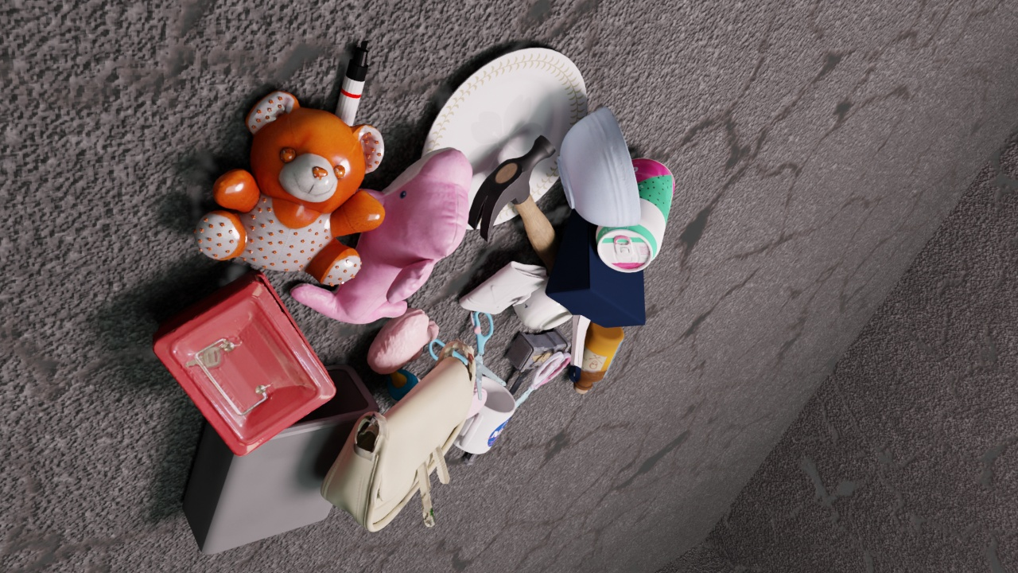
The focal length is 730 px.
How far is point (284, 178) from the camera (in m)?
0.651
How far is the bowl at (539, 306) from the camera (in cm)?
111.6
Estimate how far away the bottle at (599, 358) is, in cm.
134.8
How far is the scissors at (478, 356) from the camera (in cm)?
107.0
